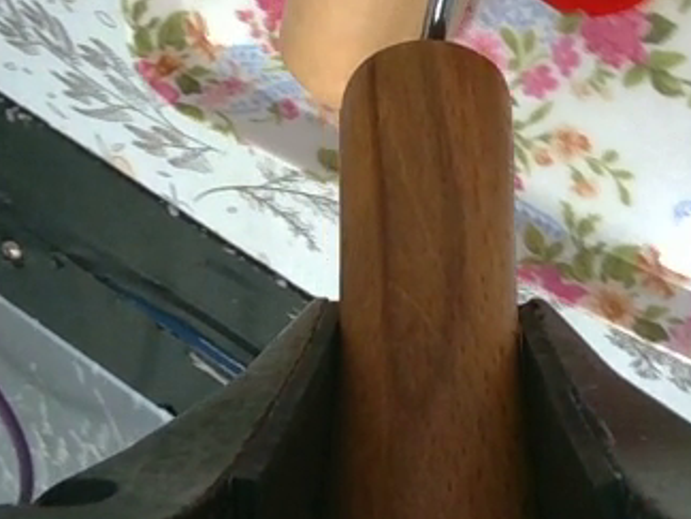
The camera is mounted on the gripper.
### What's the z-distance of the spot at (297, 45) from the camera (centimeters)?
20.7 centimeters.

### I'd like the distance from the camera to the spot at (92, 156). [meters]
0.356 meters.

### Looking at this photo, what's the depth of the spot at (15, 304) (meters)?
0.446 meters.

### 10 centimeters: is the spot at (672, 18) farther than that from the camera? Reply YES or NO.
YES.

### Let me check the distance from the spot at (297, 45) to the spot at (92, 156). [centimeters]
17.1 centimeters.

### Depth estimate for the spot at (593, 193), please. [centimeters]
23.6 centimeters.

